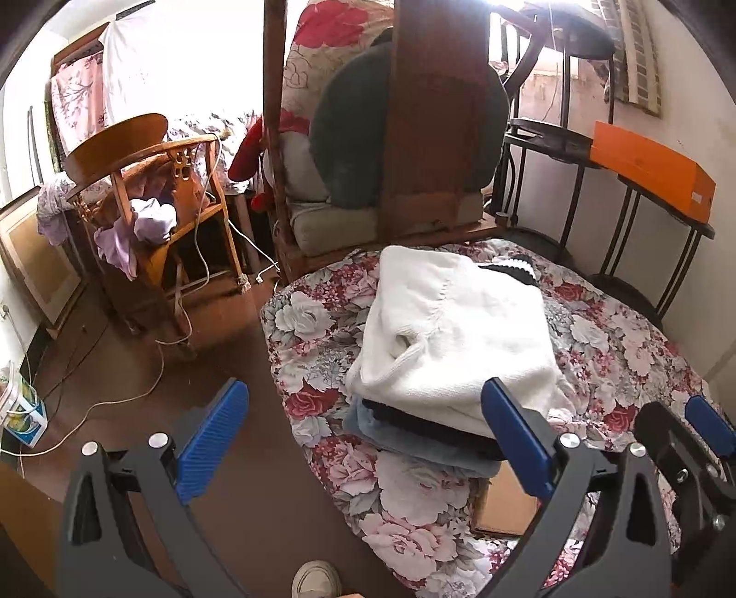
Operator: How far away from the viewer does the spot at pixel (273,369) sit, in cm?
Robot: Somewhere near 45.1 centimeters.
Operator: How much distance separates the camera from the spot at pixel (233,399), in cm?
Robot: 9.5 centimeters.
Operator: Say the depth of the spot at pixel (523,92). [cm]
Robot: The depth is 84.4 centimeters.
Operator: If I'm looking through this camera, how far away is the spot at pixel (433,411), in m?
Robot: 0.209 meters, roughly.
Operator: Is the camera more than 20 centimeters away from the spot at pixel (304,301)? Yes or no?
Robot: yes
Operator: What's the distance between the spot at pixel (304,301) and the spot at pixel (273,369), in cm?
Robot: Estimated: 12.9 centimeters.
